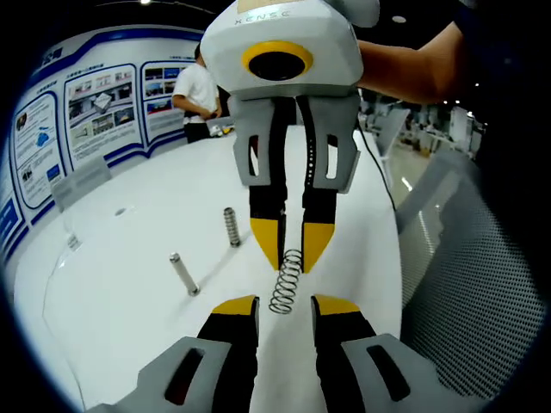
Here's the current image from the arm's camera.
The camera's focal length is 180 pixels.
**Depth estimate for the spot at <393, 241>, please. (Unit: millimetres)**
241

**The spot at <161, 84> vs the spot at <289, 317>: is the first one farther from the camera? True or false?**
True.

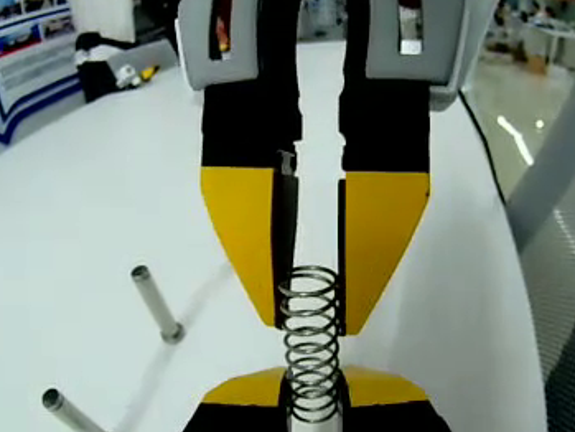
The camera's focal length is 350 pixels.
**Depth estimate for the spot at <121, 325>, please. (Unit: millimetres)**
225

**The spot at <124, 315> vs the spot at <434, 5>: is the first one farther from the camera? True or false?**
True.

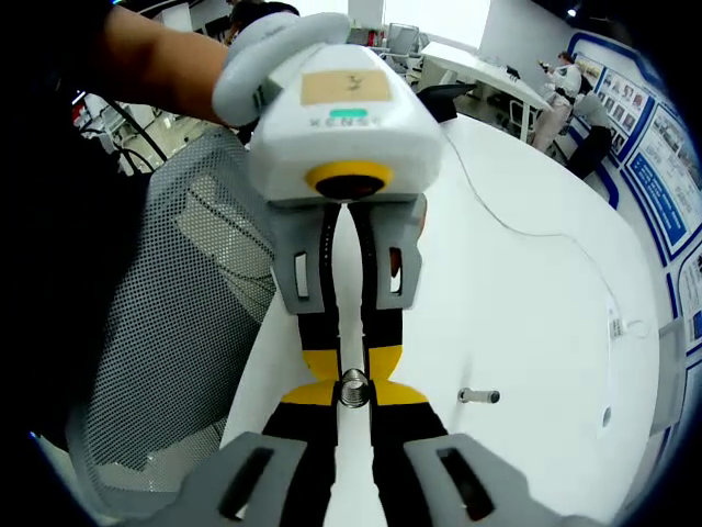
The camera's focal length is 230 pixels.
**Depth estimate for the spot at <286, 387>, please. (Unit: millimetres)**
200

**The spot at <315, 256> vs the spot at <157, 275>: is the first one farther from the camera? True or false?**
False.

